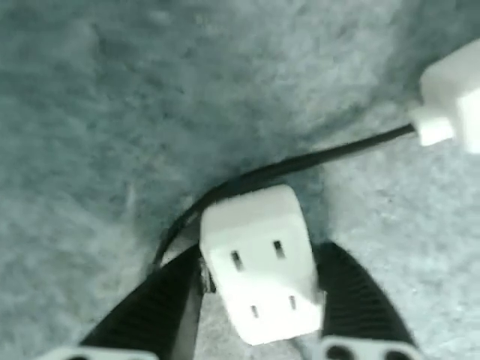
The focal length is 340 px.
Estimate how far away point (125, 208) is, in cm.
11.0
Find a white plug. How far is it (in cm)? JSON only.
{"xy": [256, 247], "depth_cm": 9.6}
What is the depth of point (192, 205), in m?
0.110
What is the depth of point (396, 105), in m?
0.096
